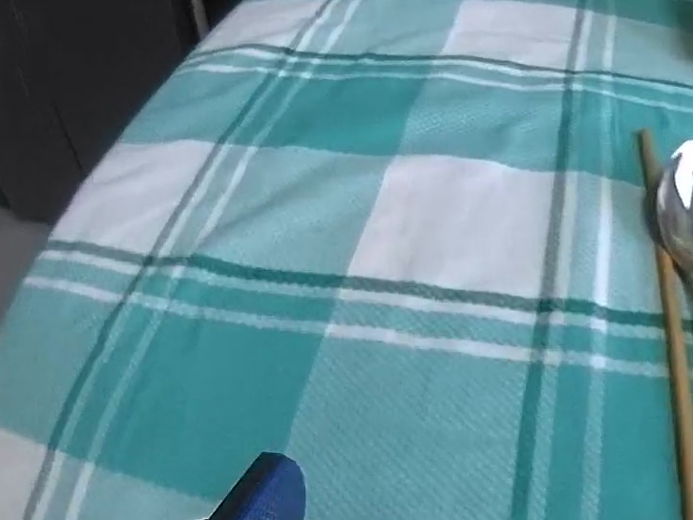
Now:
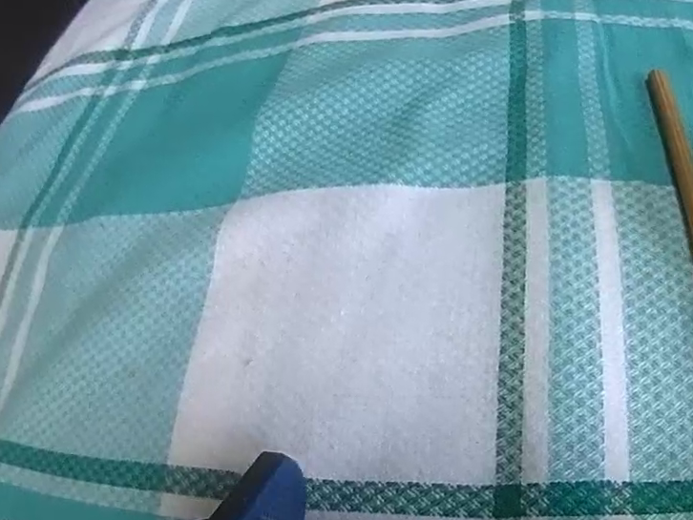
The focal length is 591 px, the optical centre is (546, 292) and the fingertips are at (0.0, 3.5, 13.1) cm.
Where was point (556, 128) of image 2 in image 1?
[584, 149]
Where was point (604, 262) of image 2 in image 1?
[604, 214]
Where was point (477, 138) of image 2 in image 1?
[540, 148]
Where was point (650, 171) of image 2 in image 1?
[633, 178]
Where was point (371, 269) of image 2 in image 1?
[478, 199]
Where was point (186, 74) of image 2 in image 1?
[346, 77]
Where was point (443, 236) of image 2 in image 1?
[519, 190]
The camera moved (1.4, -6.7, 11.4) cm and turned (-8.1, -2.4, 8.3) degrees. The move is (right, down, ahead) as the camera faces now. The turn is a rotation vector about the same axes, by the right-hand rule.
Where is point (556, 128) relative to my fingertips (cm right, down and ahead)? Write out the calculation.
In image 1: (584, 149)
Lens distortion: small
Without the rotation = (584, 149) rotated by (8.1, 2.4, -8.3) degrees = (583, 50)
Shift in y = 50 − 128 = -78 px
Pixels from centre = 50 − 292 = -242 px
Depth = (focal length × move down − pixels from centre × move ahead) / shift = (591 × (-6.7) − (-242) × 11.4) / (-78) = (-3959.7 − (-2758.8)) / (-78) = -1200.9 / (-78) = 15.4 cm
Right of the camera = (x − centre x) × depth / focal length = (556 − 546) × 15.4 / 591 = 0.3 cm
Down from the camera = (y − centre y) × depth / focal length = (128 − 292) × 15.4 / 591 = -4.3 cm
From the fingertips = (right, down, depth) − fingertips = (0.3, -4.3, 15.4) − (0.0, 3.5, 13.1) = (0.3, -7.8, 2.3) cm
Is that point where the fingertips would close? no
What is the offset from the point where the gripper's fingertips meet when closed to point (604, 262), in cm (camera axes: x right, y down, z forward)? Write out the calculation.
In image 1: (604, 214)
Lens distortion: small
Without the rotation = (604, 214) rotated by (8.1, 2.4, -8.3) degrees = (613, 117)
Shift in y = 117 − 262 = -145 px
Pixels from centre = 117 − 292 = -175 px
Depth = (focal length × move down − pixels from centre × move ahead) / shift = (591 × (-6.7) − (-175) × 11.4) / (-145) = (-3959.7 − (-1995)) / (-145) = -1964.7 / (-145) = 13.5 cm
Right of the camera = (x − centre x) × depth / focal length = (604 − 546) × 13.5 / 591 = 1.3 cm
Down from the camera = (y − centre y) × depth / focal length = (262 − 292) × 13.5 / 591 = -0.7 cm
From the fingertips = (right, down, depth) − fingertips = (1.3, -0.7, 13.5) − (0.0, 3.5, 13.1) = (1.3, -4.2, 0.4) cm
Is that point where the fingertips would close? no
